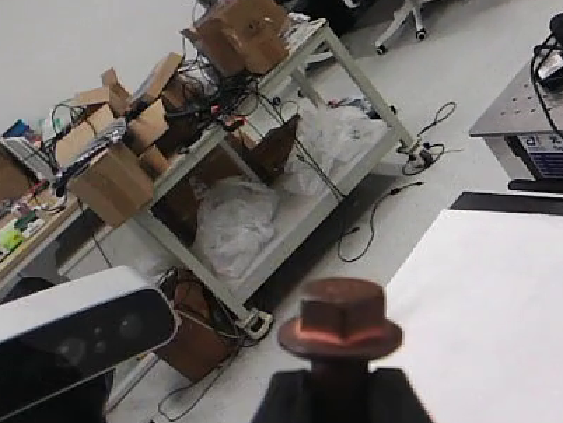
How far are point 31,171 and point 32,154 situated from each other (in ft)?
0.983

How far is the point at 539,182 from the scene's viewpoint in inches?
32.70

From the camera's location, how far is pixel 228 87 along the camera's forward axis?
264.4cm

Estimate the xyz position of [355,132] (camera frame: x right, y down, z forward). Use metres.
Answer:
(0.299, -0.322, 2.794)

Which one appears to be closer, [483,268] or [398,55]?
[483,268]

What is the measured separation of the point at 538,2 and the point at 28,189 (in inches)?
107.71

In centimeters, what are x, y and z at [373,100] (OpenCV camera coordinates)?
(36.8, -44.7, 275.3)

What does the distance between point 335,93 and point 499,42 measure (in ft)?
2.936

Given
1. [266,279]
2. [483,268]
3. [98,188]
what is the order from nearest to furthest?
[483,268] < [98,188] < [266,279]

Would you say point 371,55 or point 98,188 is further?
point 371,55

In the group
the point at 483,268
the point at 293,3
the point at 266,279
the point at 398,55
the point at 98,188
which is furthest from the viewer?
the point at 293,3

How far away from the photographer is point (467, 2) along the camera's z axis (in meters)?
3.899

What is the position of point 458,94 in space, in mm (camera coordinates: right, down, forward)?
(792, -523, 3046)

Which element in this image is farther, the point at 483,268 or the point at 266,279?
the point at 266,279

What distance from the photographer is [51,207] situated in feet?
10.086

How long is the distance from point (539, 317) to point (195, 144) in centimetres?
196.5

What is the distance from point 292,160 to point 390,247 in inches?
26.62

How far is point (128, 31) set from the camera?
443.1cm

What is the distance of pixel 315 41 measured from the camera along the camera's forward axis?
2.567m

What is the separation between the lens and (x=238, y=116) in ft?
8.215

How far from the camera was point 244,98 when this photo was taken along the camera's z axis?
2538 millimetres

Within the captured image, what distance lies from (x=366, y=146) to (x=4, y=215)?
6.429 ft

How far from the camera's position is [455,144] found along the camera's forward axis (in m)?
2.713
